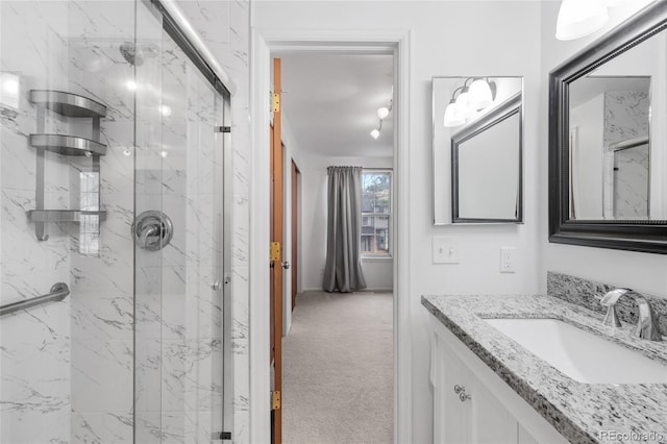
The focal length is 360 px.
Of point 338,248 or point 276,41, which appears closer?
point 276,41

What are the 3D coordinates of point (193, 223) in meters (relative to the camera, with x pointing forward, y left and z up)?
(1.50, 0.59, -0.01)

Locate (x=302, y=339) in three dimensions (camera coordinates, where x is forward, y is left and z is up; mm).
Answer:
(3693, 316, -1206)

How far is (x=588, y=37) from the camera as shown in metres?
1.37

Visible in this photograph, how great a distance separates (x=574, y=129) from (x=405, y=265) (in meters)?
0.88

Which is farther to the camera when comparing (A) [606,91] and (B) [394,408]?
(B) [394,408]

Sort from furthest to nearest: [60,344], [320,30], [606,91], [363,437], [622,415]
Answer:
1. [363,437]
2. [320,30]
3. [606,91]
4. [60,344]
5. [622,415]

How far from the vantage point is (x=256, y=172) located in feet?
5.56

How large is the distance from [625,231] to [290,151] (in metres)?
3.76

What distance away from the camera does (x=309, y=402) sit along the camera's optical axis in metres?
2.41

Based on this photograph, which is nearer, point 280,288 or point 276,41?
point 276,41

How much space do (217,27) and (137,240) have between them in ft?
3.68

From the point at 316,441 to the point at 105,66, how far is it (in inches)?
79.4

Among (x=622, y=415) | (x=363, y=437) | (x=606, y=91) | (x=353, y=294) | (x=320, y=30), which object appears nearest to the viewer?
(x=622, y=415)

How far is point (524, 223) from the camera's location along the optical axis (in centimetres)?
171

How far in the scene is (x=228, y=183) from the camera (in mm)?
1666

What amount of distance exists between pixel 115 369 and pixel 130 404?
13 centimetres

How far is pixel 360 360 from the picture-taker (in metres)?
3.13

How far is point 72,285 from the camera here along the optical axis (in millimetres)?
1009

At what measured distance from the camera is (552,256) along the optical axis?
162 cm

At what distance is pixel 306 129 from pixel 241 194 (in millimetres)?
3239

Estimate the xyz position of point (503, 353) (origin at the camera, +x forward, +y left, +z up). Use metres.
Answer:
(0.89, -0.42, -0.33)

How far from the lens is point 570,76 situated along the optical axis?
4.75 ft
